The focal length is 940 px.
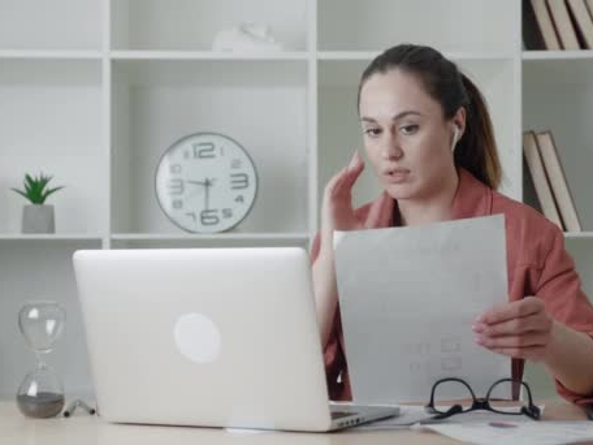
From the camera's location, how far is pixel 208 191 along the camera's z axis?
2674 millimetres

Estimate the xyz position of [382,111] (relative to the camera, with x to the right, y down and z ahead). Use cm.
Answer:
(17, -22, 181)

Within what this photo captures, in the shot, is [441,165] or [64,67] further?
[64,67]

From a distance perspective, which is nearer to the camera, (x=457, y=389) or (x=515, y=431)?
(x=515, y=431)

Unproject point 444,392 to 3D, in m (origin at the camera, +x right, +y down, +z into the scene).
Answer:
(0.23, 0.26, 1.44)

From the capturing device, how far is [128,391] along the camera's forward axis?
4.22ft

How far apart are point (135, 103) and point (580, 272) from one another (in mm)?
1454

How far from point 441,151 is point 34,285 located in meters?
1.53

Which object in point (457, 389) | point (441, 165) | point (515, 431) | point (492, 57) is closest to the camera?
point (515, 431)

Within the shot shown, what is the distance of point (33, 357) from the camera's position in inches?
113

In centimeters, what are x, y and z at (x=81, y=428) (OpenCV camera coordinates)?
(-30, 29, 130)

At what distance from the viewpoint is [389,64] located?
1891mm

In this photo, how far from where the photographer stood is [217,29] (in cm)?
286

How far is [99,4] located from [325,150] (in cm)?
83

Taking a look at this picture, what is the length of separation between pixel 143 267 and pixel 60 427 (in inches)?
10.8

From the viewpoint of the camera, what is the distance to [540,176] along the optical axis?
2.54m

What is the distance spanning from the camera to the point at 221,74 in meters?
2.69

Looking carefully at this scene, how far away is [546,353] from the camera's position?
1396 millimetres

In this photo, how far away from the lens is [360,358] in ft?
4.59

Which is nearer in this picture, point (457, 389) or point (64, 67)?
point (457, 389)

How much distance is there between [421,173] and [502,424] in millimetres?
704

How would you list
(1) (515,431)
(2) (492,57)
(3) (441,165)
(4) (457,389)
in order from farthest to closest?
(2) (492,57), (3) (441,165), (4) (457,389), (1) (515,431)

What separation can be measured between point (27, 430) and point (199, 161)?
1.48 metres
